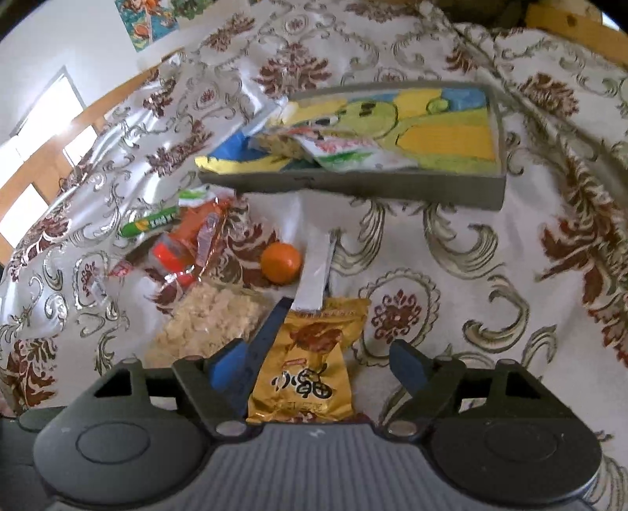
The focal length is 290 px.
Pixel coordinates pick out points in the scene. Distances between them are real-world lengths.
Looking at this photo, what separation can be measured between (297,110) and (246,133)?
0.367 feet

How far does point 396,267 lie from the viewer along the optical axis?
213 millimetres

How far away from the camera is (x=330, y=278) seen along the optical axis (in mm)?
226

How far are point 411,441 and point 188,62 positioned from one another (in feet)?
2.765

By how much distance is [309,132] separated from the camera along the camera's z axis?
31.4cm

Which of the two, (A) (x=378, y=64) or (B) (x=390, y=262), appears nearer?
(B) (x=390, y=262)

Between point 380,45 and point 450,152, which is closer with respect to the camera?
point 450,152

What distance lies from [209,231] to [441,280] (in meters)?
0.222

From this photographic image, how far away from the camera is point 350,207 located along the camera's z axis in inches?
9.56

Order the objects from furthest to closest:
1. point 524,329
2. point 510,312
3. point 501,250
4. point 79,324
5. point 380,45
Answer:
point 380,45 > point 79,324 > point 501,250 > point 510,312 > point 524,329

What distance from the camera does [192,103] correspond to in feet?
1.704

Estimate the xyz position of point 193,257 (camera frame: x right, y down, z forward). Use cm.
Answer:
(-12.3, -1.6, 27.2)

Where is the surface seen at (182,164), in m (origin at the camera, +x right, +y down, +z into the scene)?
(-0.214, -0.172, 0.403)

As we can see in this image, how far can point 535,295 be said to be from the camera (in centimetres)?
15.3

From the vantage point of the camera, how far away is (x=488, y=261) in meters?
0.188

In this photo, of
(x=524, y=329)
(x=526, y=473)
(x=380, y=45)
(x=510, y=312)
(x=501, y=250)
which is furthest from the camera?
(x=380, y=45)

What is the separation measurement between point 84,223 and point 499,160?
1.718 feet

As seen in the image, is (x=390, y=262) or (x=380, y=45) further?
(x=380, y=45)

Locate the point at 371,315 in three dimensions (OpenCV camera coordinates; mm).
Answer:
(36, 29, 195)

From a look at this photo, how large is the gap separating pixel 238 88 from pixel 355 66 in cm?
23.6

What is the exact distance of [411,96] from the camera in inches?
14.23

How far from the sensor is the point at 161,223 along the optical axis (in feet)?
1.048

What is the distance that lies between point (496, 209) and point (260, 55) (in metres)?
0.583
